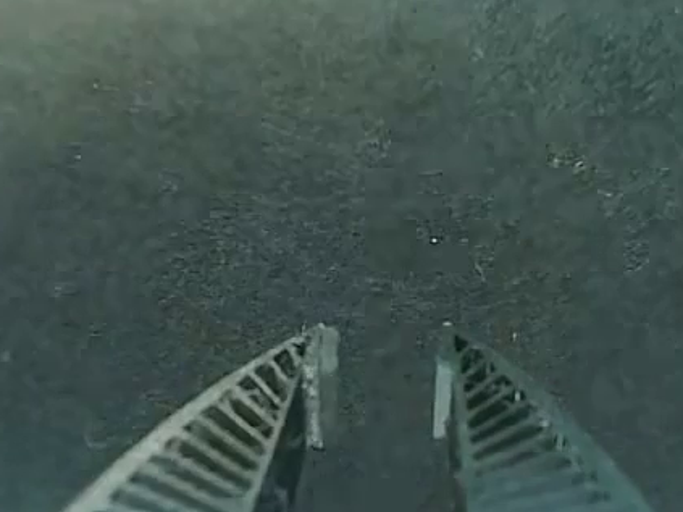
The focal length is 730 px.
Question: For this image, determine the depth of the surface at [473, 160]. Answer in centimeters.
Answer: It's 18.5 centimeters away.

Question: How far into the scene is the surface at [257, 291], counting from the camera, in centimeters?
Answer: I'd say 18.9 centimeters.

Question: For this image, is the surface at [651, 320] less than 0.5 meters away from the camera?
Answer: yes

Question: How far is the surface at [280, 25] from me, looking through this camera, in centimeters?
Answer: I'd estimate 18.0 centimeters.

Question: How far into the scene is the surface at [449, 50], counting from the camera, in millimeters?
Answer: Close to 181 millimeters.

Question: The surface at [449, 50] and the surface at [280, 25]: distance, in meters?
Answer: About 0.043 meters apart.

